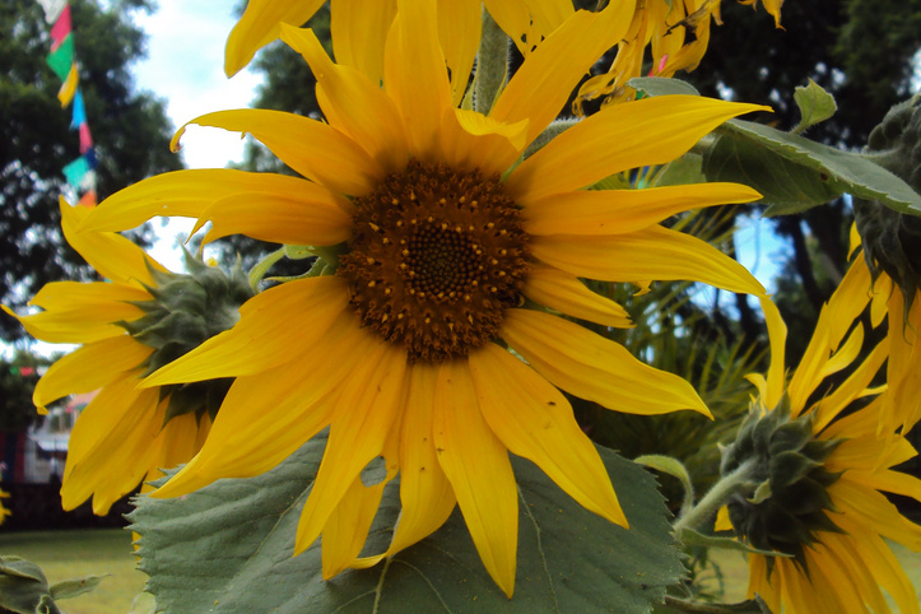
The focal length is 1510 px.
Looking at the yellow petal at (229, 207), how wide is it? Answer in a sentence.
I'd estimate 2.2 centimeters.
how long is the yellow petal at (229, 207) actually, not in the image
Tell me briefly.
Estimated 8.3 centimeters.
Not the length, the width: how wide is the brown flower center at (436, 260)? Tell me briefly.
Somewhere near 6.7 centimeters.
